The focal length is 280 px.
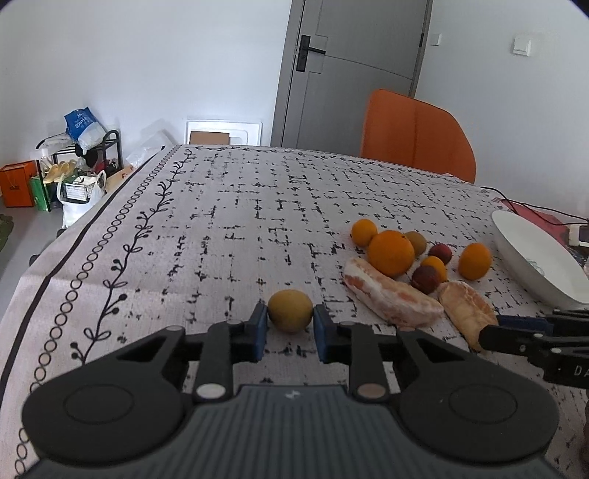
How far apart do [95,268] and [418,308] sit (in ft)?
0.799

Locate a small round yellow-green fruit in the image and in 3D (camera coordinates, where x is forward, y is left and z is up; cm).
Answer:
[290, 310], at (14.5, 0.1, -3.5)

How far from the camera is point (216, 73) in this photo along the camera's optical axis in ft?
4.374

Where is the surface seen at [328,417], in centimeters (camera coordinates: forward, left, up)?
(5.1, -0.8, -3.7)

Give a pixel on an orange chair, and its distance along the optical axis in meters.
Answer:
[416, 133], 0.769 meters

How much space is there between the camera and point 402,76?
1437 millimetres

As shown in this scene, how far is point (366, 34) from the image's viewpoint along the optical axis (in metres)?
1.257

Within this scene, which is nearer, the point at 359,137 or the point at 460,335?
the point at 460,335

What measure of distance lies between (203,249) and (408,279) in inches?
7.00

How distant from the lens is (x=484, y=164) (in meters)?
1.007

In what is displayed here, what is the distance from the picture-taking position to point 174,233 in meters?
0.225

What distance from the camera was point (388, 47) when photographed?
4.304ft

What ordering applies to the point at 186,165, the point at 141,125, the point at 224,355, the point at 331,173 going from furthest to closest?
the point at 141,125 → the point at 331,173 → the point at 186,165 → the point at 224,355

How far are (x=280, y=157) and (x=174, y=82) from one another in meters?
1.397

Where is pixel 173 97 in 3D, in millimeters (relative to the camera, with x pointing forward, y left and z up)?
(1372, 718, 903)

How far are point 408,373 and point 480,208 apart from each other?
0.482 m

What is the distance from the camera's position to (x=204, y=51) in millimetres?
1236

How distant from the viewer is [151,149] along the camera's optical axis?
1.344 m

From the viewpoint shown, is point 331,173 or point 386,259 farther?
point 331,173
